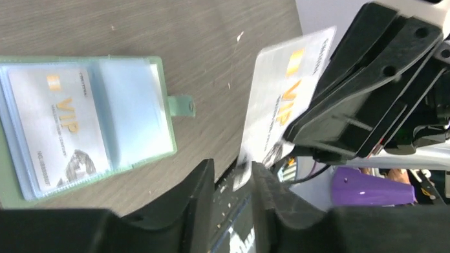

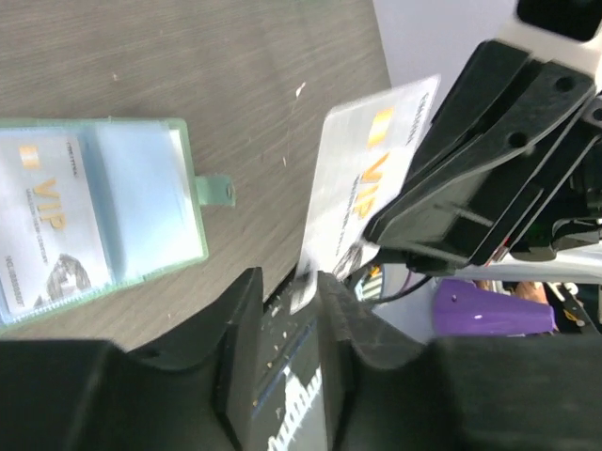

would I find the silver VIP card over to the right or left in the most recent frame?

Left.

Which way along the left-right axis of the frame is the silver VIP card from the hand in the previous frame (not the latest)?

Left.

